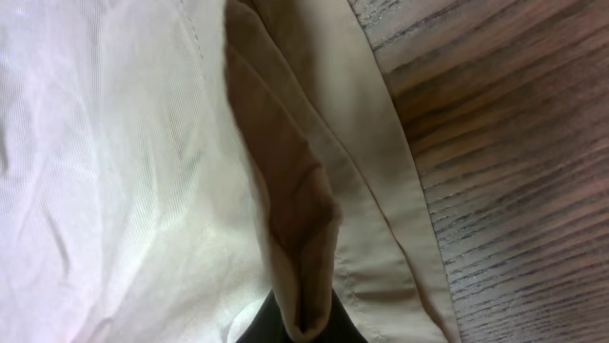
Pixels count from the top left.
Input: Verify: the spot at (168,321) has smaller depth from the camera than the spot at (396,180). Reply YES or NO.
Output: NO
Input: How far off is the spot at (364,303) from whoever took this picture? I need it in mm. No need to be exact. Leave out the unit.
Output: 134
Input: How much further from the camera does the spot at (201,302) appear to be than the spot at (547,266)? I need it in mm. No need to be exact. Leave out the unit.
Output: 64
